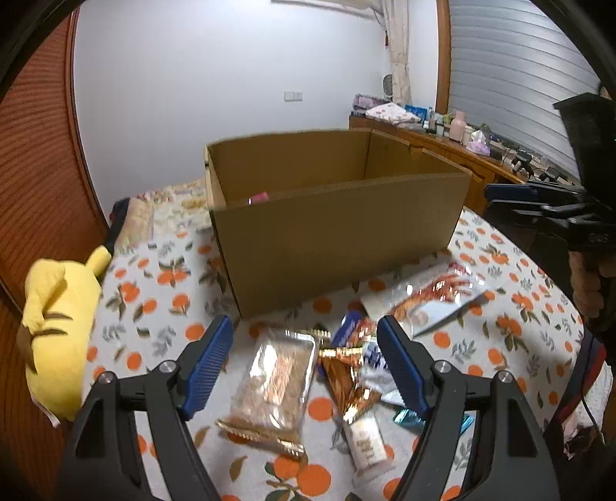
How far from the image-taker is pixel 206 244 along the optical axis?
31.7 centimetres

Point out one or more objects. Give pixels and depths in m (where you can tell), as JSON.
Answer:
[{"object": "wooden dresser", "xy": [444, 151], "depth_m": 1.240}, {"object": "clear cracker pack", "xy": [277, 382]}, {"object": "yellow plush toy", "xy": [58, 320]}, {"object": "blue-white packet", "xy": [372, 353], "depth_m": 0.176}, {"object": "brown cardboard box", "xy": [339, 231], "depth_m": 0.198}, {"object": "gold wrapper", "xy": [347, 385], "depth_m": 0.152}]

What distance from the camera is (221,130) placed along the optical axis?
169.3cm

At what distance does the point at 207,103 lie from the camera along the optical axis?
1.490 m

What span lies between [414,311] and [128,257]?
394 millimetres

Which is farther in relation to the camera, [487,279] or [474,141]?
[474,141]

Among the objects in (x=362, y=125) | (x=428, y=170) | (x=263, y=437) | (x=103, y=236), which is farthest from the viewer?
(x=362, y=125)

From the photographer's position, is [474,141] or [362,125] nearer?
[474,141]

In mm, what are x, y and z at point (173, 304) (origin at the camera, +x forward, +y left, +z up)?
(232, 149, -55)

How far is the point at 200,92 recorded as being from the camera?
1406 millimetres

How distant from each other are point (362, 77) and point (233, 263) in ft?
8.150

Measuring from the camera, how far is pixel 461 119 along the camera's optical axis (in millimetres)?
1229

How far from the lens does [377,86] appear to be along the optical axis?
1.906m

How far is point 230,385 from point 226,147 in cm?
31.8

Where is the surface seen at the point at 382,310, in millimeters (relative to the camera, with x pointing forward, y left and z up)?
(222, -76, -54)

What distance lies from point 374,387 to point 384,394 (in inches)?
0.48

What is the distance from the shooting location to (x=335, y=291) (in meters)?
0.254

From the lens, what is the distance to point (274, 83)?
1603 millimetres
